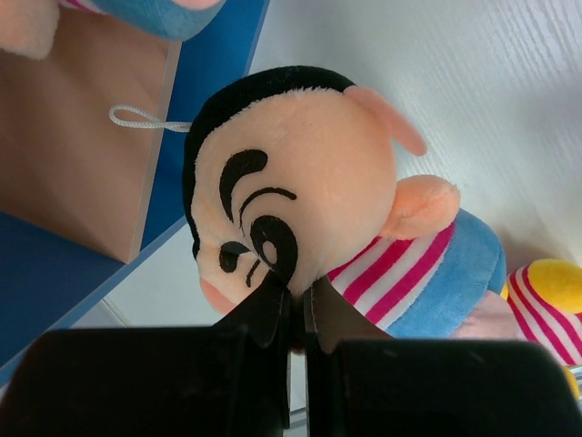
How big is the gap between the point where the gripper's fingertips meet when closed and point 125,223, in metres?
0.12

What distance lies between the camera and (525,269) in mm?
274

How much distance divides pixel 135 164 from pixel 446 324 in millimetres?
169

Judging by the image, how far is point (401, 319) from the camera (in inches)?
5.53

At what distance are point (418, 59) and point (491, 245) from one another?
7.14 inches

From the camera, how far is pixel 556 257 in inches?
12.33

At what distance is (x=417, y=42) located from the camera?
26.7cm

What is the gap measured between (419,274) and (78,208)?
188 millimetres

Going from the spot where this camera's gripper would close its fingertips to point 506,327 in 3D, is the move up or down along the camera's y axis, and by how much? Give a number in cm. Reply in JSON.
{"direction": "down", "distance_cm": 2.5}

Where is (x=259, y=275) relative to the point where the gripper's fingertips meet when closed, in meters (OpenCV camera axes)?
(-0.015, 0.003, -0.007)

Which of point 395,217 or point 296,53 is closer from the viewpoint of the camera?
point 395,217

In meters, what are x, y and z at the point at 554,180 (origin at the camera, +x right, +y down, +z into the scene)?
(0.213, -0.031, 0.289)

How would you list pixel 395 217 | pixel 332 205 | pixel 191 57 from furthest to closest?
pixel 191 57, pixel 395 217, pixel 332 205

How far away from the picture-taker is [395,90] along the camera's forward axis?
283 millimetres

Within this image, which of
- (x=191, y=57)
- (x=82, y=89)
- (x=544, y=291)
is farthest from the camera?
(x=191, y=57)

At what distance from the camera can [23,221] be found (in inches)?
8.35

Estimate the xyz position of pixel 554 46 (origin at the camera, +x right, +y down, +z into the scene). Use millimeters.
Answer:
(187, -124, 254)

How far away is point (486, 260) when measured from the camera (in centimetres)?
14.5

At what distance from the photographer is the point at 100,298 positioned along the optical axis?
0.20 meters

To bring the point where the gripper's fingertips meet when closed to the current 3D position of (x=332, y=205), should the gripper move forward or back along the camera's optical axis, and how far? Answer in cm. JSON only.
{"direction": "back", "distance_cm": 4.2}

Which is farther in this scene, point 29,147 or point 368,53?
point 368,53

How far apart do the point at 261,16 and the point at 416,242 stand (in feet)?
0.72

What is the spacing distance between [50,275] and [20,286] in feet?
0.05

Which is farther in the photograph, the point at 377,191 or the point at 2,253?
the point at 2,253

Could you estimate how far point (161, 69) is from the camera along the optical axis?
16.8 cm

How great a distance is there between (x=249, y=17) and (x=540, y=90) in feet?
0.75

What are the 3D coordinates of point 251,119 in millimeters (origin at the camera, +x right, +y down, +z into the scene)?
(-14, -32, 114)
